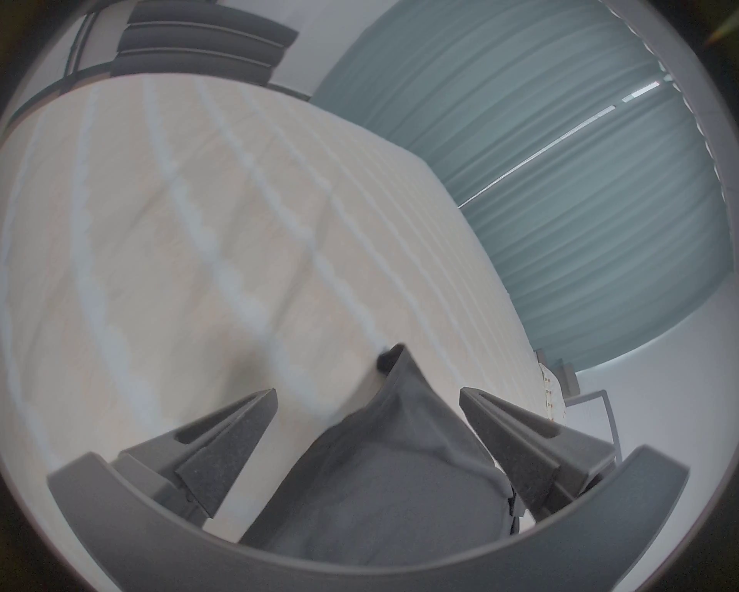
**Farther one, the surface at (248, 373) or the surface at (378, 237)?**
The surface at (378, 237) is the more distant one.

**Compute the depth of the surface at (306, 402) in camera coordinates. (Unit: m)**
Depth: 0.112 m.

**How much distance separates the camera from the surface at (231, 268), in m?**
About 0.113 m from the camera.

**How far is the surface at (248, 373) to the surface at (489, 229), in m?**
It's about 1.475 m.

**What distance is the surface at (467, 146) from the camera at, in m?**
1.029 m.

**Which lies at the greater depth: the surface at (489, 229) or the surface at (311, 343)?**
I'd go with the surface at (489, 229).

